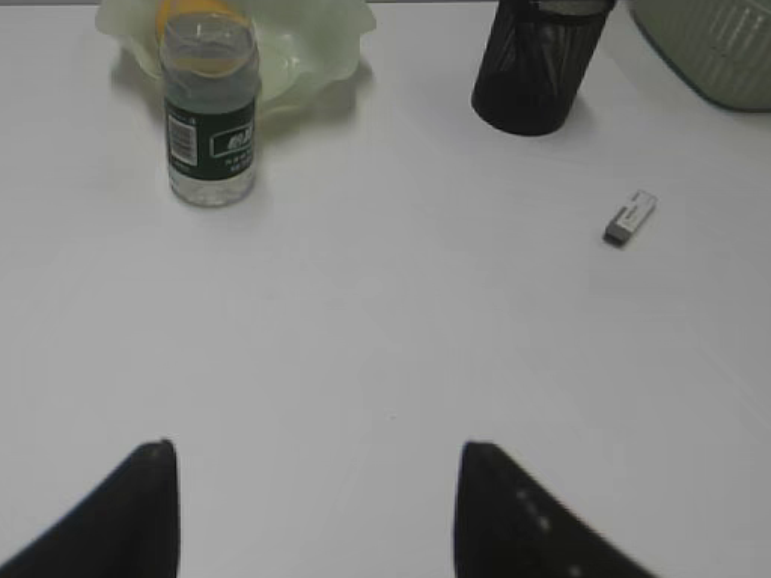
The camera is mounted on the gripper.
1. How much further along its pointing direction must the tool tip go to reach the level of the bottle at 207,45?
It's 0.352 metres.
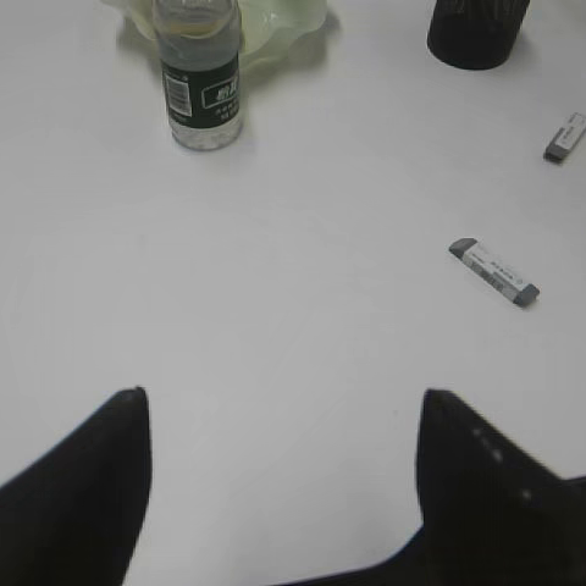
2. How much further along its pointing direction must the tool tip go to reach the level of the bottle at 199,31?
It's 0.337 metres.
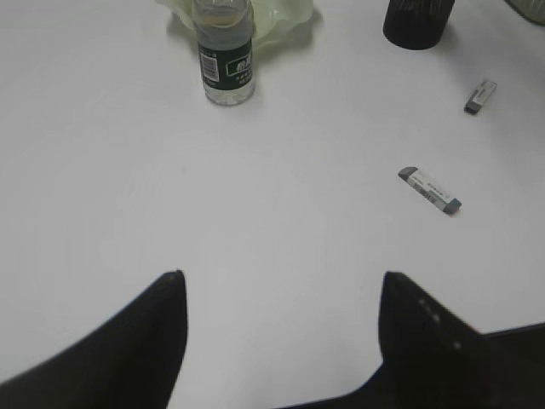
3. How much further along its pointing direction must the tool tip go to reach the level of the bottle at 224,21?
It's 0.338 metres.
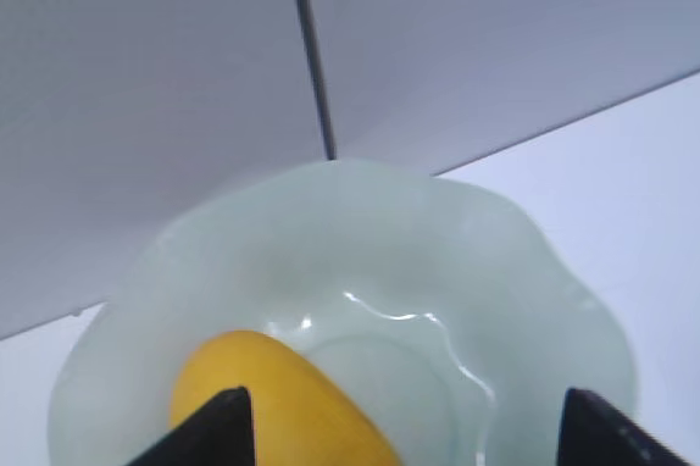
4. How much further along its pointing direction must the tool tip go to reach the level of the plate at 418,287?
It's 0.159 metres.
